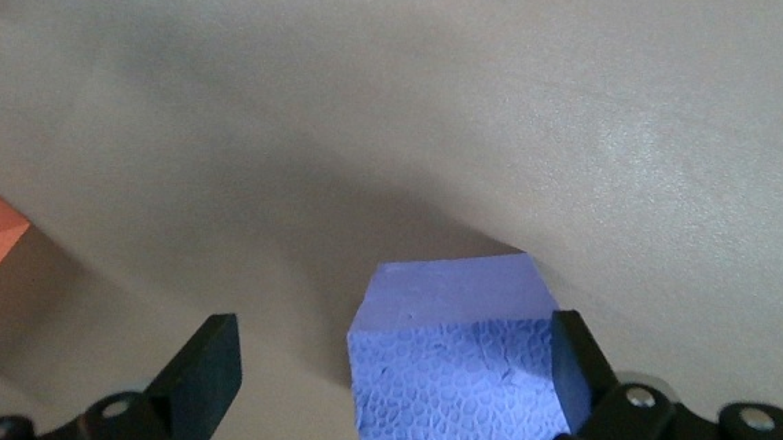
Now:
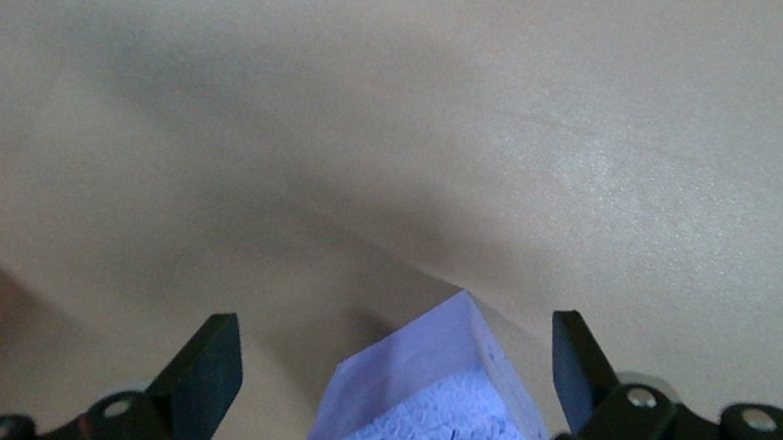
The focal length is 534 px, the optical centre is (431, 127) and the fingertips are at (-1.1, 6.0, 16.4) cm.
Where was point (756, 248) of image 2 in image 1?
out of view
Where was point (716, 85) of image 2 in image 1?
[765, 57]
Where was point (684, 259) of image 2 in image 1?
[728, 232]
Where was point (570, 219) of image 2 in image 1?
[614, 191]
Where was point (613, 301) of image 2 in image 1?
[655, 274]
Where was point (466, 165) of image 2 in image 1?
[509, 136]
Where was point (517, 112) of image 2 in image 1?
[561, 83]
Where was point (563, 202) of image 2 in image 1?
[607, 174]
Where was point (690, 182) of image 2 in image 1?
[736, 154]
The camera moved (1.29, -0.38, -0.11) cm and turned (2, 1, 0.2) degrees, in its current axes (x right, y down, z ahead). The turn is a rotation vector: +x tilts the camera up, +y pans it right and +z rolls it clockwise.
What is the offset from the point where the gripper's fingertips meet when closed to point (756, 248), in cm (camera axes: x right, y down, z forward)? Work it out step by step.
Same point in image 1: out of view, so can't triangulate
Estimated depth: about 20.4 cm
Right of the camera: about 12.6 cm
Down from the camera: about 4.7 cm
From the fingertips = (right, down, depth) - fingertips = (12.6, 4.7, 20.4) - (-1.1, 6.0, 16.4) = (13.7, -1.3, 4.0) cm
Between the fingers? no
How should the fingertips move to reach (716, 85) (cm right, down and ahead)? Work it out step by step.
Same point in image 1: (765, 57)
Lens distortion: small
With the camera's turn undone = (765, 57) rotated by (-2, -1, -0.2) degrees = (751, 75)
Shift in x = 751 - 716 = 35 px
Pixels from centre = 751 - 431 = 320 px
Depth = (focal length * move right - pixels from centre * move ahead) / shift = (534 * 1.29 - 320 * (-0.11)) / 35 = (688.86 - (-35.2)) / 35 = 724.06 / 35 = 20.7 cm
Right of the camera = (x - centre x) * depth / focal length = (716 - 431) * 20.7 / 534 = 11.0 cm
Down from the camera = (y - centre y) * depth / focal length = (85 - 127) * 20.7 / 534 = -1.6 cm
From the fingertips = (right, down, depth) - fingertips = (11.0, -1.6, 20.7) - (-1.1, 6.0, 16.4) = (12.1, -7.6, 4.3) cm
Between the fingers? no
